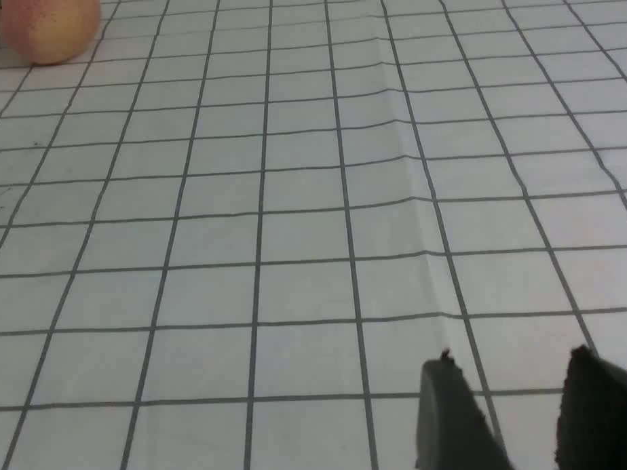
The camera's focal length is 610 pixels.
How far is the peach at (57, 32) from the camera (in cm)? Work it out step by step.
Physical span ~ 7.1 cm
Edges: (0, 32), (96, 32)
Apparent span = 96 - 0 = 96 px
Depth = focal length * physical span / apparent span = 610 * 7.1 / 96 = 45.1 cm
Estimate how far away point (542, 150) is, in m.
0.335
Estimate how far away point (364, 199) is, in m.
0.330
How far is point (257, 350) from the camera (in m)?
0.269
